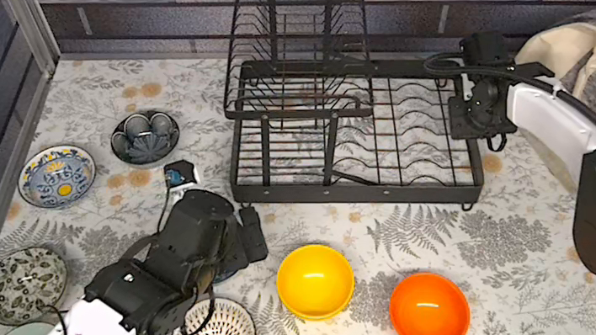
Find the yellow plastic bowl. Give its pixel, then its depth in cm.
(314, 282), 89.9 cm
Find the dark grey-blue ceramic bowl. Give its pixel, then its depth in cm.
(141, 136), 108.2 cm
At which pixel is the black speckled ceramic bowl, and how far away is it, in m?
(34, 282), 0.921 m
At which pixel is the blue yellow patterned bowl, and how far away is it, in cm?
(58, 175), 104.0 cm
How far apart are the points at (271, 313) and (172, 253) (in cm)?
33.1
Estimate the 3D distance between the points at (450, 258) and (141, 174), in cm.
53.8
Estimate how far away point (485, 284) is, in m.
0.933
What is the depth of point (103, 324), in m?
0.540
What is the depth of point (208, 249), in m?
0.636
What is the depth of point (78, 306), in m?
0.555
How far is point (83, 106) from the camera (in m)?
1.160
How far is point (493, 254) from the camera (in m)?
0.965
